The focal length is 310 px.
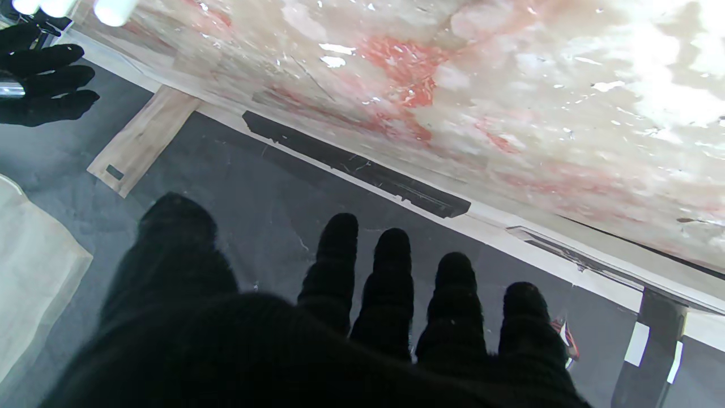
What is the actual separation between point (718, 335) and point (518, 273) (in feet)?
0.827

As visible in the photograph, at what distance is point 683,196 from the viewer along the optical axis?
0.256 meters

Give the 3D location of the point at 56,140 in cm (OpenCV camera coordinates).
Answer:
(-77.1, -14.6, 76.1)

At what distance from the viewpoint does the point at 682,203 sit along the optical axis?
0.880 ft

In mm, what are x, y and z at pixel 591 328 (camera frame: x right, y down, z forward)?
(328, 188, 445)

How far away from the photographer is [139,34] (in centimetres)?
50.8

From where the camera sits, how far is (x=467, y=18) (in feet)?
0.573

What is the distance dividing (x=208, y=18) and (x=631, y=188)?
0.457m

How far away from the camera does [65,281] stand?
0.618 meters

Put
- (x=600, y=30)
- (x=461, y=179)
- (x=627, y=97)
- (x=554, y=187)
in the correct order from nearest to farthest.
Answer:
1. (x=600, y=30)
2. (x=627, y=97)
3. (x=554, y=187)
4. (x=461, y=179)

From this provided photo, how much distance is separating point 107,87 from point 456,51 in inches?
37.49

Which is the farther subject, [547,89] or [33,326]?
[33,326]

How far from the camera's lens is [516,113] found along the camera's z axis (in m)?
0.249

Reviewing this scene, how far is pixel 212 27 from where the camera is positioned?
34.6cm

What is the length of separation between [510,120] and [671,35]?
136 mm

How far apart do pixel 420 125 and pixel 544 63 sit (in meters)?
0.187

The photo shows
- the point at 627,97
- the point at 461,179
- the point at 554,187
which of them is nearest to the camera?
the point at 627,97

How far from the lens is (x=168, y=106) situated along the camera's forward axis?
0.723 meters

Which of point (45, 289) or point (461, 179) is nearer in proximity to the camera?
point (461, 179)

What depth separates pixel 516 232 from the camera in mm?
507

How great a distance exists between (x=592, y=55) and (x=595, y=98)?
0.134 feet

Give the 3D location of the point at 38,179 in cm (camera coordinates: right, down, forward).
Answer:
(-78.3, -4.8, 72.8)
